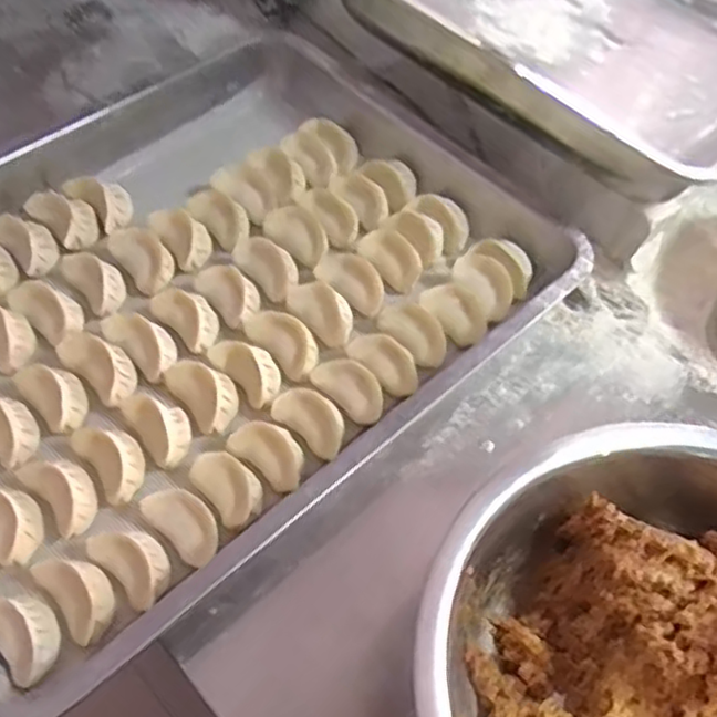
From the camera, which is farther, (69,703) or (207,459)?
(207,459)

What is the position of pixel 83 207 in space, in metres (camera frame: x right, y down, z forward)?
(-0.198, -0.107, 0.526)

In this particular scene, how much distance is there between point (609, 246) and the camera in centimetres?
60.1

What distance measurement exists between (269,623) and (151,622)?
0.391 feet

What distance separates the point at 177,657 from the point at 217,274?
0.26m

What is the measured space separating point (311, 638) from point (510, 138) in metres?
0.43

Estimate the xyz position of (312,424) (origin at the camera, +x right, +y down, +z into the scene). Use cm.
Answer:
(-2.9, 4.2, 45.3)

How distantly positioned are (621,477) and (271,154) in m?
0.35

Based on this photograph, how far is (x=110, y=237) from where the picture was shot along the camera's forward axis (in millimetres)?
523

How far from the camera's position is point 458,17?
700 millimetres

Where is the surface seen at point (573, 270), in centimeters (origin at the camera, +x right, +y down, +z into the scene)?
(14.2, -5.5, 53.1)

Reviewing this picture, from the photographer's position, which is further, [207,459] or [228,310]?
[228,310]

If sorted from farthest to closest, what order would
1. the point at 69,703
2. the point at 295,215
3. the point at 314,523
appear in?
the point at 295,215 → the point at 314,523 → the point at 69,703

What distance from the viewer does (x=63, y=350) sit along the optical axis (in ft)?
1.49

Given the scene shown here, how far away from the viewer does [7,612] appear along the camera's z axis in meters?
0.34

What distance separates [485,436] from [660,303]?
0.19 m

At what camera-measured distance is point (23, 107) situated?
0.64 m

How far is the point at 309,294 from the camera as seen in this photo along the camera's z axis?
51.6cm

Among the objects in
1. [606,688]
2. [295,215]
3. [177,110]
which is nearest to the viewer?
[606,688]

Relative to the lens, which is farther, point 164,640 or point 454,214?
point 454,214

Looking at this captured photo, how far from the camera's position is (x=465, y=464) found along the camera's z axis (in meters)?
0.47

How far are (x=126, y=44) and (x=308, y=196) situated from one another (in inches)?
10.61

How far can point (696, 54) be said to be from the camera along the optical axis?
0.77m
